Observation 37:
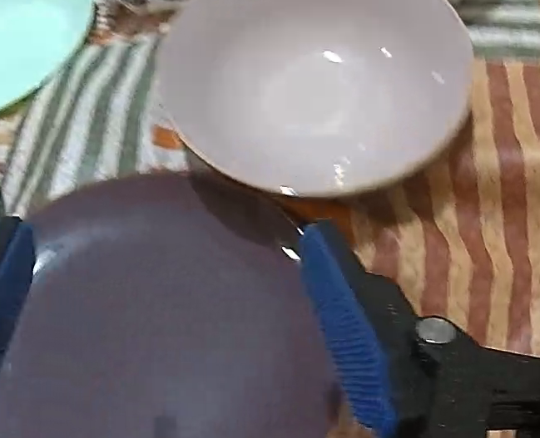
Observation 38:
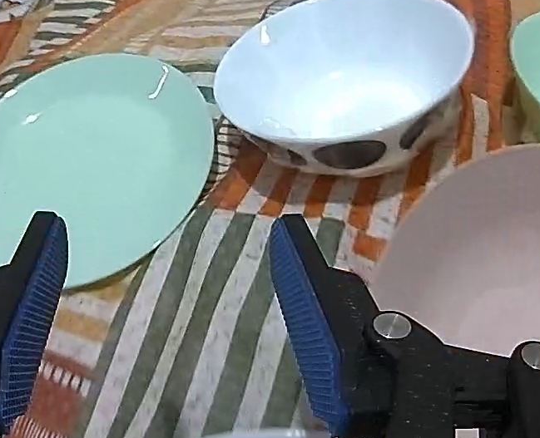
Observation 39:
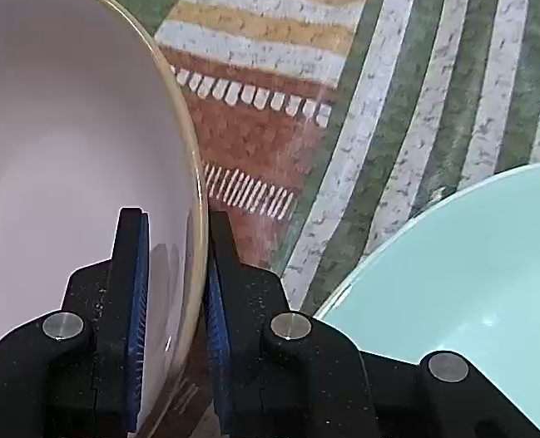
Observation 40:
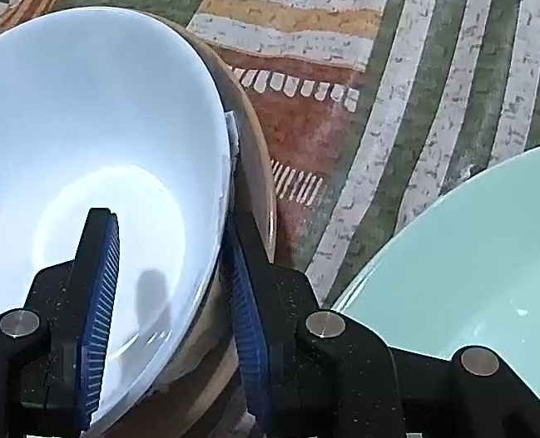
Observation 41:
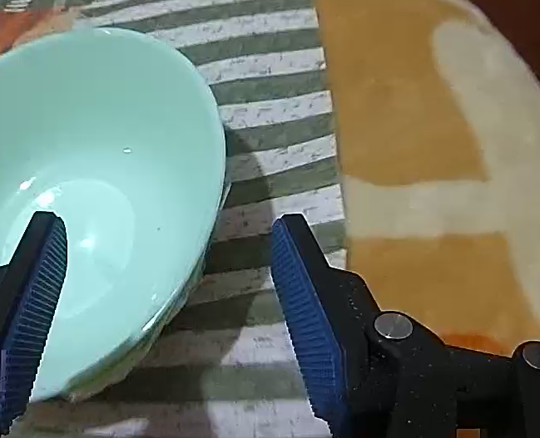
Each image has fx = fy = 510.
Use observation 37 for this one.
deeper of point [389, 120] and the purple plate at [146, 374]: Point [389, 120].
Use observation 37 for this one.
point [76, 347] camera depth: 224 millimeters.
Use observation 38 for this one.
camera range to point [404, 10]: 286 millimeters.
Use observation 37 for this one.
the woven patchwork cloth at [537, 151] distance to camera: 219 millimeters.
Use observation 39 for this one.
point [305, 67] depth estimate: 188 millimeters.
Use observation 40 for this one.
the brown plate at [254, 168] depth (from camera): 131 millimeters.
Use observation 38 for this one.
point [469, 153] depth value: 267 millimeters.
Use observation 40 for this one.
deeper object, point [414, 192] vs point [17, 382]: Point [414, 192].
